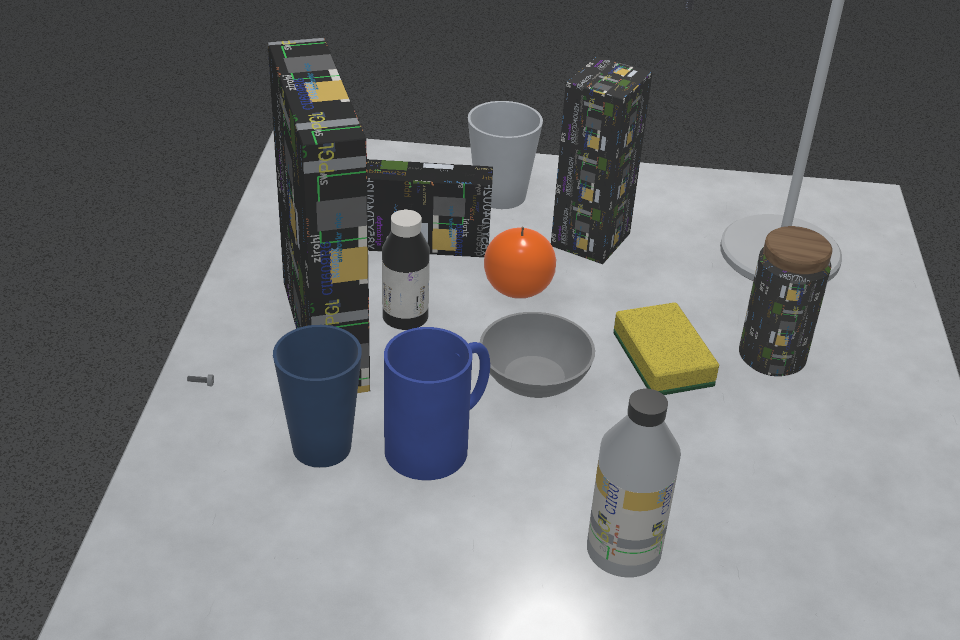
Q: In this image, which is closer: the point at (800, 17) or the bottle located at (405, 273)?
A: the bottle located at (405, 273)
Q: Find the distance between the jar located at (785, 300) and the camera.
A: around 1.20 meters
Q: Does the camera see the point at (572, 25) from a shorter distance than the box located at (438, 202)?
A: no
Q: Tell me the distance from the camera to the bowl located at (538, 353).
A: around 1.27 meters
